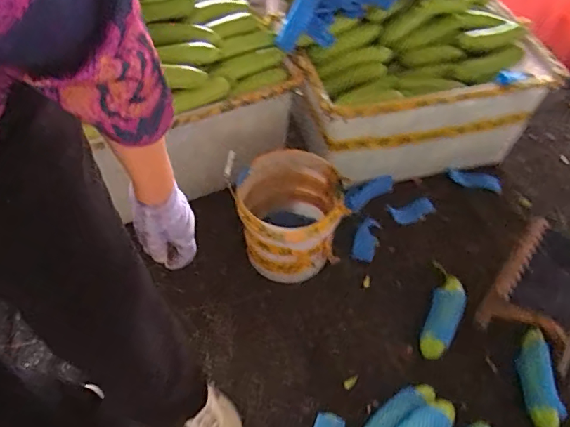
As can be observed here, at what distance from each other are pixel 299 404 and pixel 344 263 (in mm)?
382

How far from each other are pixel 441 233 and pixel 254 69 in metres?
0.663

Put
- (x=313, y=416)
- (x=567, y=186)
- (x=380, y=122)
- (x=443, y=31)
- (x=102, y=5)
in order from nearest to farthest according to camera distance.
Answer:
(x=102, y=5) < (x=313, y=416) < (x=380, y=122) < (x=443, y=31) < (x=567, y=186)

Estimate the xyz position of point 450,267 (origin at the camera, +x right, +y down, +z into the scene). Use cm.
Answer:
(43.7, 14.2, 126.5)

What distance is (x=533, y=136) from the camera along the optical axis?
1.537 metres

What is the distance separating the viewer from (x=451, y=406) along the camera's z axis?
100.0 centimetres

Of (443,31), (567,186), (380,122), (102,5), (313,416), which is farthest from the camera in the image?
(567,186)

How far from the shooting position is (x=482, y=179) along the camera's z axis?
55.25 inches

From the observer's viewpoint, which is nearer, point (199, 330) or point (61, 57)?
point (61, 57)

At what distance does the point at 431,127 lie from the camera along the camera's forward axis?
1220 millimetres

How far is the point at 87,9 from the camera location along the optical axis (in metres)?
0.273

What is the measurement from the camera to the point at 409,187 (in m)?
1.398

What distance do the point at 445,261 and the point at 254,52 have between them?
0.733 meters

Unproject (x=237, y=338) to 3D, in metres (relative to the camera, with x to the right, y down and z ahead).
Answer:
(-0.110, 0.295, 1.130)

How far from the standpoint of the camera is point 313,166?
117.2cm

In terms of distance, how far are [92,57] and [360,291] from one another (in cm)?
102.5

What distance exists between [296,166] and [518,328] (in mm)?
659

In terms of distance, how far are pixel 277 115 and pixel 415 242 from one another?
51.0 centimetres

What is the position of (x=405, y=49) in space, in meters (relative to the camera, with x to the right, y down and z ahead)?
(0.336, -0.456, 1.331)

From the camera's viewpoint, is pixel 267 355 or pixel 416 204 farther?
pixel 416 204

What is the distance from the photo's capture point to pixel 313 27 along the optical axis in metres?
1.237

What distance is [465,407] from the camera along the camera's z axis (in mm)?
1045

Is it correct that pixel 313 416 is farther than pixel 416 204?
No
